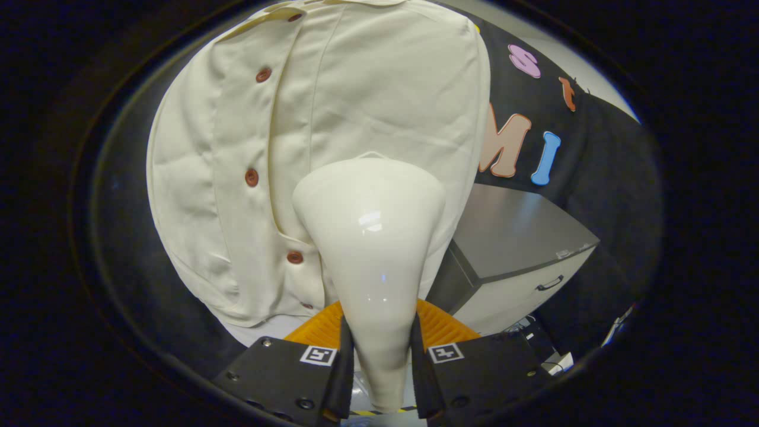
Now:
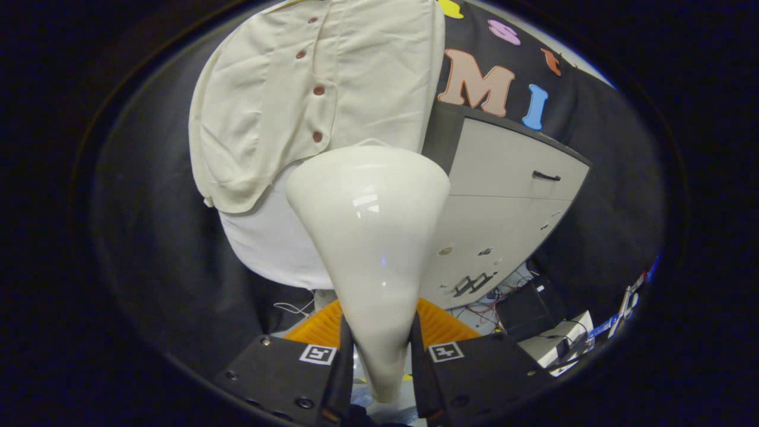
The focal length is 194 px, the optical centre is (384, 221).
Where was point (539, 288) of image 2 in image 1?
[529, 336]
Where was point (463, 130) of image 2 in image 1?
[476, 292]
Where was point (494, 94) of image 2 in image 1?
[507, 152]
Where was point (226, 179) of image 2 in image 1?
[217, 305]
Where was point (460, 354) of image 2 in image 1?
on the gripper
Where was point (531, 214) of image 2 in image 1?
[528, 305]
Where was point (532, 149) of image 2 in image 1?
[544, 272]
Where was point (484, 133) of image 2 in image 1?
[499, 286]
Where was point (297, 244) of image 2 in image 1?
hidden
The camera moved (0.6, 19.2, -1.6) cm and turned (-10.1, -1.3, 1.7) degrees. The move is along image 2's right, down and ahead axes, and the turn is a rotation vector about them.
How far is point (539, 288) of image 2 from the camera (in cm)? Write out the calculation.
Same point in image 1: (529, 336)
Lens distortion: too large to triangulate
Depth ~ 86.0 cm
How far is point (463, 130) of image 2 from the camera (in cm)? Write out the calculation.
Same point in image 1: (476, 292)
Lens distortion: too large to triangulate
Depth ~ 21.5 cm
